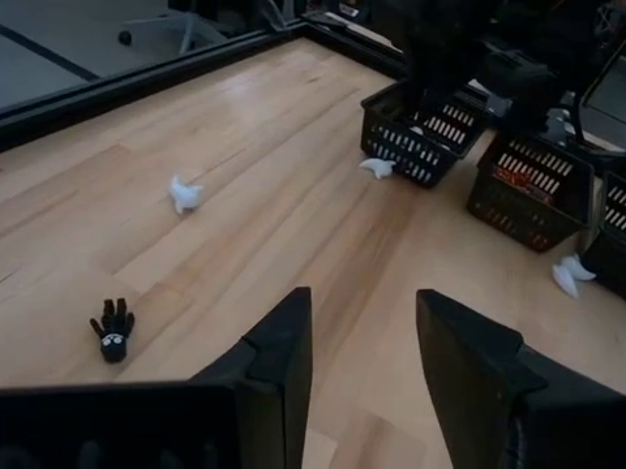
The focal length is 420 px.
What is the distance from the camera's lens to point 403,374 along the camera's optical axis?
259mm

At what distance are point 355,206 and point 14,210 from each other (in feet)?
0.800

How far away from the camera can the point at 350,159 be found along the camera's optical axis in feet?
1.405

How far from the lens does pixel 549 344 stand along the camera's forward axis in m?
0.308

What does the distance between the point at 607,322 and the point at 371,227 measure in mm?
221

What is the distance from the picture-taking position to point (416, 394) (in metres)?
0.251

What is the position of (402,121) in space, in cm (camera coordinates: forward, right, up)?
(51.1, 11.0, 13.8)

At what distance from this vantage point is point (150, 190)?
321 mm

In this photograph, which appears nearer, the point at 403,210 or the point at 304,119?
the point at 403,210

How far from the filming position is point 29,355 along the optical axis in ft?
0.706

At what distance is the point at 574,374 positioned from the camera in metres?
0.064

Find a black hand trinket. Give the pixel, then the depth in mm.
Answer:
(114, 330), 225 mm

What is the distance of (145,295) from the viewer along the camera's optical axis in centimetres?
25.5

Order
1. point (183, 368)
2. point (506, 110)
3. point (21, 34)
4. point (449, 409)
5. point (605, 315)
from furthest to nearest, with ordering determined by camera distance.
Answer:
point (21, 34)
point (506, 110)
point (605, 315)
point (183, 368)
point (449, 409)

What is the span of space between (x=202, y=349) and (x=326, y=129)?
29.3 centimetres

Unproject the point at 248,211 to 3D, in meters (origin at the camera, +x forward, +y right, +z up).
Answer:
(0.331, -0.049, 0.018)

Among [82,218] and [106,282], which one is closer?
[106,282]

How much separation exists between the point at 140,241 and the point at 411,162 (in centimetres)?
25.8
